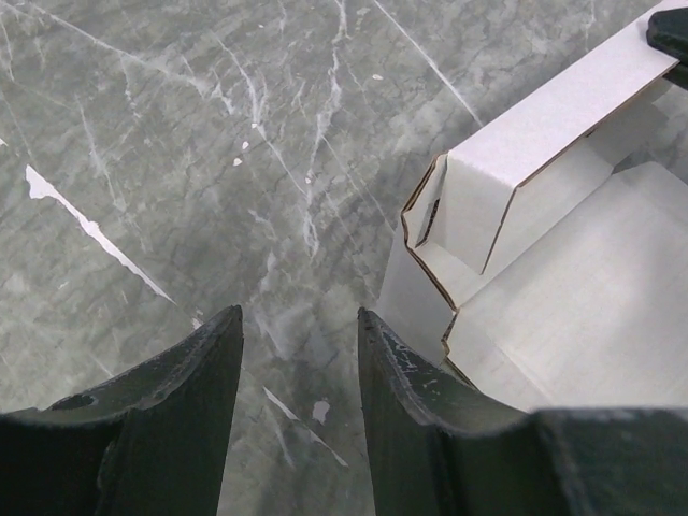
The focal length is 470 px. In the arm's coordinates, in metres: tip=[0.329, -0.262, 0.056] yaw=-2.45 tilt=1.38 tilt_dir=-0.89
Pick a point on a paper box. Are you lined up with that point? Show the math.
Paper box: at (606, 280)
Going straight down, the gripper lands at: (299, 354)
Offset right in the image ≈ 0.137 m
Offset up in the image ≈ 0.037 m
Image right, in the arm's axes = (cos(yaw), sin(yaw)) = (cos(-2.45), sin(-2.45)) = (-0.770, -0.638)
Image up, in the arm's axes = (-sin(yaw), cos(yaw)) = (0.638, -0.770)
Move = offset right × image right + offset up × image up = 0.137 × (-0.770, -0.638) + 0.037 × (0.638, -0.770) = (-0.082, -0.116) m
New position = tip + move = (0.329, -0.262) + (-0.082, -0.116) = (0.247, -0.378) m
Length of the move = √((-0.082)² + (-0.116)²) = 0.142 m
Lined up (within 0.02 m)? 0.142 ≥ 0.02, so no
